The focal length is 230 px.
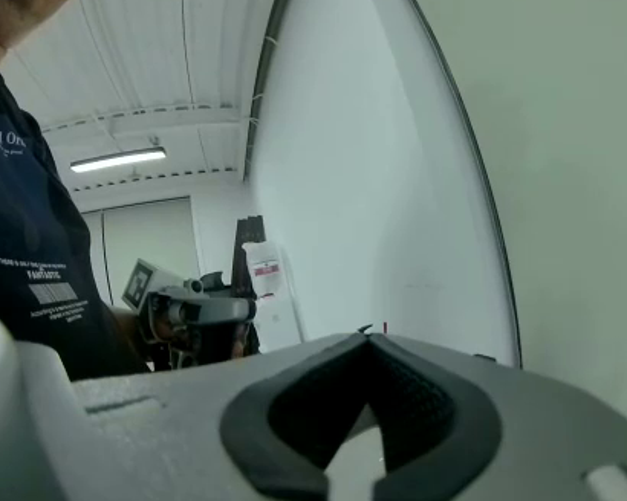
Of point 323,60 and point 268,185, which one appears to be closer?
point 323,60

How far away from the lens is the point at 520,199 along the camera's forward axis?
0.341 metres

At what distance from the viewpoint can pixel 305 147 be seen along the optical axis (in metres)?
1.024

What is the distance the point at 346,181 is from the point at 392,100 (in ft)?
1.011

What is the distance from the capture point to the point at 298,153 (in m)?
1.119

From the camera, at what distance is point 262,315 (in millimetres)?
1763

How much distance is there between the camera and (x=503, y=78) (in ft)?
0.953

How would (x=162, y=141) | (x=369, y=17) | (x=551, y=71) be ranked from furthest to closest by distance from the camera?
(x=162, y=141) → (x=369, y=17) → (x=551, y=71)

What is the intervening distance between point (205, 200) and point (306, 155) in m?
3.480

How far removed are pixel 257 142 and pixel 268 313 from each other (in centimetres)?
181.9

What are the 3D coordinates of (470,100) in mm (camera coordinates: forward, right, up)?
(383, 350, 349)

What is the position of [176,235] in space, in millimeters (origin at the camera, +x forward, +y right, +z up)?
(3830, -2330, 199)

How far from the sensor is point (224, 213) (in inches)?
158.20

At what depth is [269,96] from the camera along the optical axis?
1642mm

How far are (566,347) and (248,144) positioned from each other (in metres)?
3.342

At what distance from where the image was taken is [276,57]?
1356 mm

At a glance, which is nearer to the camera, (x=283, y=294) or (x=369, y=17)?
(x=369, y=17)

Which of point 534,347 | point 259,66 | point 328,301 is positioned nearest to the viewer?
point 534,347

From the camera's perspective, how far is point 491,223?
43.1 cm

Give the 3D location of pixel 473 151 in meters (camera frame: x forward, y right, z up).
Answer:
(0.426, 0.370, 0.231)

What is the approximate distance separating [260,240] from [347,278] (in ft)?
7.146

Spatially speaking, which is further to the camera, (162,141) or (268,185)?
(162,141)

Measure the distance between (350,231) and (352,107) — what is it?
0.388m
